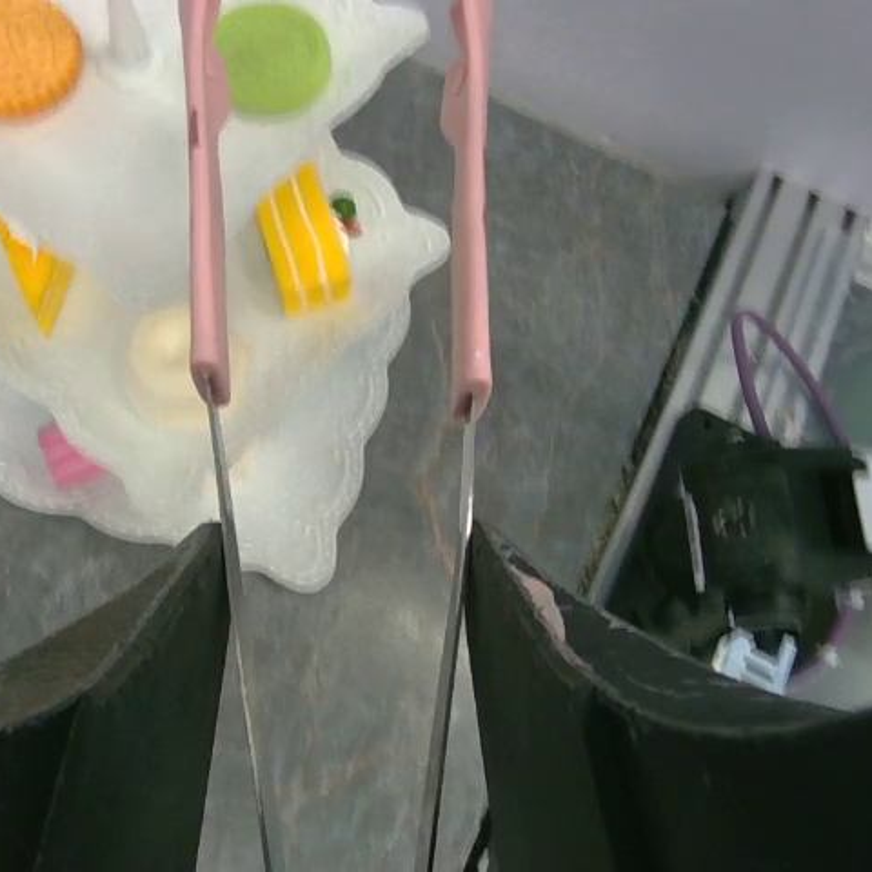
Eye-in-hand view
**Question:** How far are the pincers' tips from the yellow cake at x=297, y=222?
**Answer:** It measures 24.1 centimeters.

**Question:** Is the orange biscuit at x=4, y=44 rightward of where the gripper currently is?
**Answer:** no

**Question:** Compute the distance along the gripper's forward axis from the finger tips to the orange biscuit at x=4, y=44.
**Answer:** Approx. 17.6 centimeters.

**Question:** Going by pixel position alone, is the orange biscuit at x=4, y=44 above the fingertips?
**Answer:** Yes.

